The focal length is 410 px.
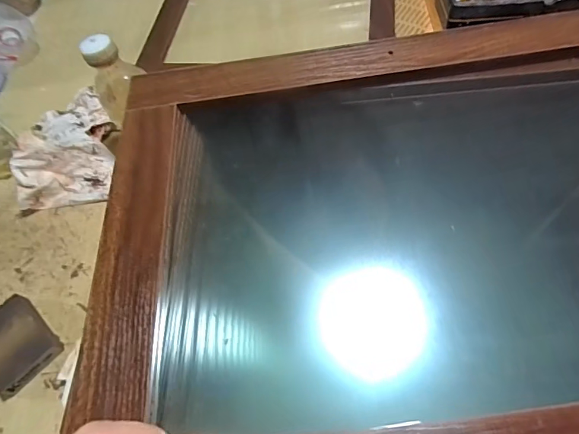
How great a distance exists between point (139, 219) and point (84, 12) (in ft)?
2.63

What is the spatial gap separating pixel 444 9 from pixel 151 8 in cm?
59.7

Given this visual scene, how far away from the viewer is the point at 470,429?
0.21 meters

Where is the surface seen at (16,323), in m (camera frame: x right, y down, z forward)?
(-0.333, 0.128, 0.541)

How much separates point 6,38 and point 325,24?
26.63 inches

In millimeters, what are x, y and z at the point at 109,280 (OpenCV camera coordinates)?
(-117, 40, 282)

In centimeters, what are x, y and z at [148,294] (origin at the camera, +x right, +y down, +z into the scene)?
(-8.9, 4.8, 27.4)

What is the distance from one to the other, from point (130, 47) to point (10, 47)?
12.07 inches

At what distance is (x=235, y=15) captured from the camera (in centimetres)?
82.2

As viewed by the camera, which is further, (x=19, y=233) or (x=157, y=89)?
(x=19, y=233)

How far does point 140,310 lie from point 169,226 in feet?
0.21

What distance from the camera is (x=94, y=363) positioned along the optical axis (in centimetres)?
25.8

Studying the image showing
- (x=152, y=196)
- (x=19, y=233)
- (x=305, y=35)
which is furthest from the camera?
(x=305, y=35)

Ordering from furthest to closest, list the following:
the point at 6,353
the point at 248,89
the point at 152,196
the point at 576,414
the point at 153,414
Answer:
the point at 6,353, the point at 248,89, the point at 152,196, the point at 153,414, the point at 576,414

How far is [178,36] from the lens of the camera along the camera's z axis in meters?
0.80

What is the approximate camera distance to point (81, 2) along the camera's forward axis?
900 millimetres

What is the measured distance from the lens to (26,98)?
78.9cm

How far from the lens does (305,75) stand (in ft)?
1.16

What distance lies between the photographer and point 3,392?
0.52 m

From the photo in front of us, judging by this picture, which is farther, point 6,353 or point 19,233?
point 19,233

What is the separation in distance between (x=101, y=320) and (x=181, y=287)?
68mm

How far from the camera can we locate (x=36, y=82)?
2.646 ft
